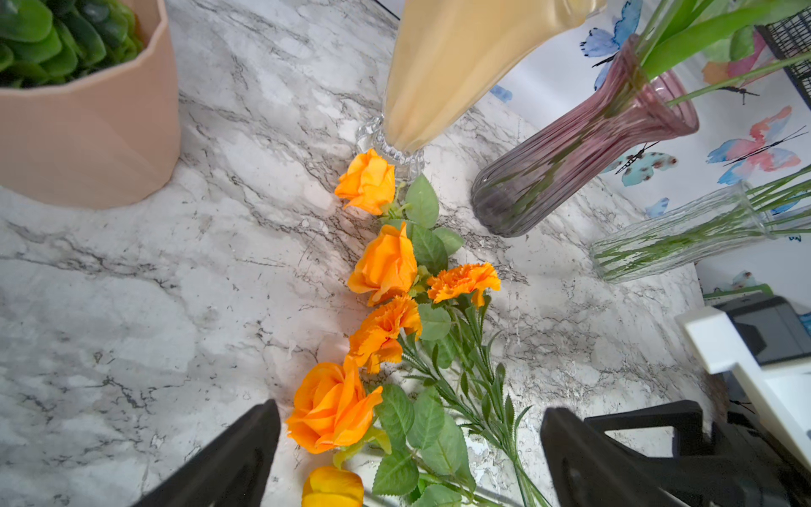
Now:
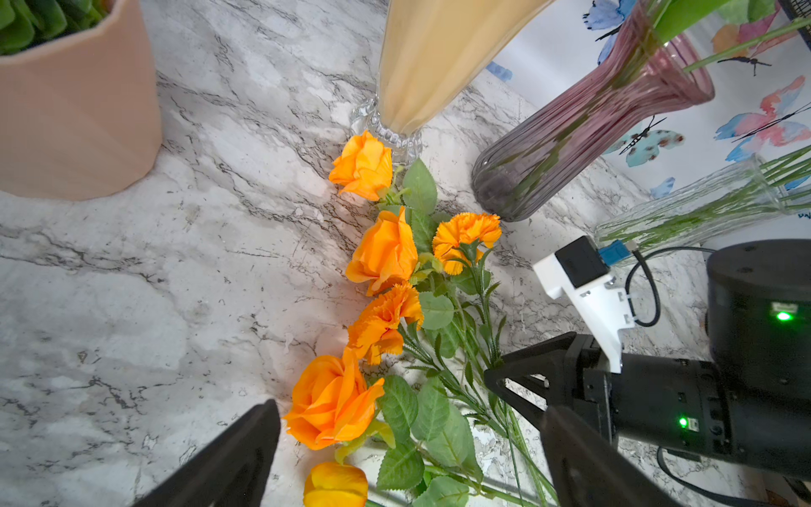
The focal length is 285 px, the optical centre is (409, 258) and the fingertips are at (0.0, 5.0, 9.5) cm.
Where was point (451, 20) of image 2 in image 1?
[455, 53]
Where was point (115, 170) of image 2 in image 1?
[135, 181]
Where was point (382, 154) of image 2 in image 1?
[385, 171]
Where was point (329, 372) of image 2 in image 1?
[330, 379]
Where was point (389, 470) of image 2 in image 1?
[385, 475]
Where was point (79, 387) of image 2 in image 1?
[93, 386]
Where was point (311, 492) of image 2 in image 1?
[309, 494]
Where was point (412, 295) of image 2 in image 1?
[412, 306]
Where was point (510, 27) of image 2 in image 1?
[511, 59]
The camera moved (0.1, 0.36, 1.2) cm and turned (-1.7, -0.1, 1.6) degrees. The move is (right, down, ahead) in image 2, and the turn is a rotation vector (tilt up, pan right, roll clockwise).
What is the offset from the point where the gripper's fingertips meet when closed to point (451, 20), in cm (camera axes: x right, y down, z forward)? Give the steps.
Same point in image 1: (455, 53)
Lens distortion: small
Without the rotation = (455, 53) rotated by (1.7, 0.1, -1.6) degrees = (451, 39)
Disparity in y = 39 - 20 = 19 px
Pixels from centre = 39 - 258 = -219 px
Depth = (focal length × move down - pixels from centre × move ahead) / disparity = (285 × 0.36 - (-219) × 1.2) / 19 = (102.6 - (-262.8)) / 19 = 365.4 / 19 = 19.2 cm
Right of the camera ≈ 2.9 cm
Down from the camera ≈ -15.0 cm
Offset = (right, down, depth) - fingertips = (2.9, -15.0, 19.2) - (0.0, 5.0, 9.5) = (2.9, -20.0, 9.7) cm
Between the fingers? no
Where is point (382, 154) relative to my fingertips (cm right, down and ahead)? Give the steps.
Same point in image 1: (385, 171)
Lens distortion: small
Without the rotation = (385, 171) rotated by (1.7, 0.1, -1.6) degrees = (383, 162)
Disparity in y = 162 - 154 = 8 px, too small to triangulate
Depth by eye ≈ 27.3 cm
Right of the camera ≈ -2.6 cm
Down from the camera ≈ -9.3 cm
Offset = (right, down, depth) - fingertips = (-2.6, -9.3, 27.3) - (0.0, 5.0, 9.5) = (-2.6, -14.3, 17.8) cm
Between the fingers? no
